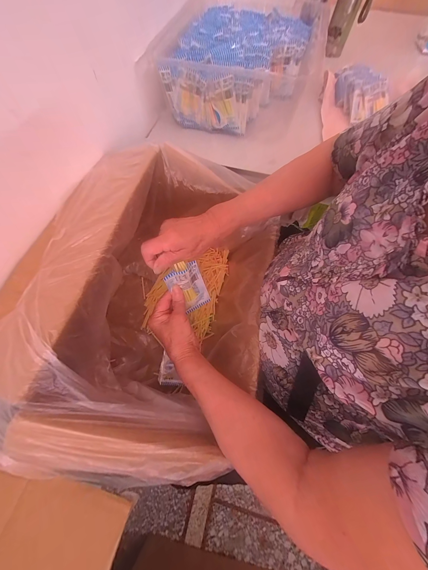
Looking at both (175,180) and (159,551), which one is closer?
(175,180)

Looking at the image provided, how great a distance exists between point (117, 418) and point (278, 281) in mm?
250

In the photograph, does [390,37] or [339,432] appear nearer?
[339,432]

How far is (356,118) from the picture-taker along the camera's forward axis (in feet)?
1.757

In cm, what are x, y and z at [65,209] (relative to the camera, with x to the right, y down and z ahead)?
(-22.1, -11.3, 31.9)

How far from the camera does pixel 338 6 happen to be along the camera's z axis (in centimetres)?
63.2

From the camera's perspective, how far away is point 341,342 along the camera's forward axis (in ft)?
0.632

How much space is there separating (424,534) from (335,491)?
5.9 centimetres

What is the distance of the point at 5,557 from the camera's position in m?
0.228

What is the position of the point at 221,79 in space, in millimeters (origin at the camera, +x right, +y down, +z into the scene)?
(16, -409, 427)

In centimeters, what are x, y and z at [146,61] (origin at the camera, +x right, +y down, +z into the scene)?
(-13.9, -46.4, 44.6)

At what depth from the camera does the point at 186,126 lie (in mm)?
536

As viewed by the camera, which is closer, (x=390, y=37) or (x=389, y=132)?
(x=389, y=132)

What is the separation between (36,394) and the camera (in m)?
0.204

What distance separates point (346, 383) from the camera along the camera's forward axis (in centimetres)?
19.3

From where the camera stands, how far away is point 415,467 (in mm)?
141

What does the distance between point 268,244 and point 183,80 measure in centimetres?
38.4

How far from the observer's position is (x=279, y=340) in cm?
29.1

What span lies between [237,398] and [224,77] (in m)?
0.577

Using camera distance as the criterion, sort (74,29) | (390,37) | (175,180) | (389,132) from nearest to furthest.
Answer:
1. (389,132)
2. (175,180)
3. (74,29)
4. (390,37)

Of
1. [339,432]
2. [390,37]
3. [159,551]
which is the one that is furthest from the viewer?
[390,37]

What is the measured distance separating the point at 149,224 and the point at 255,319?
320 millimetres

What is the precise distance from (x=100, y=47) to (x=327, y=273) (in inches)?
30.98
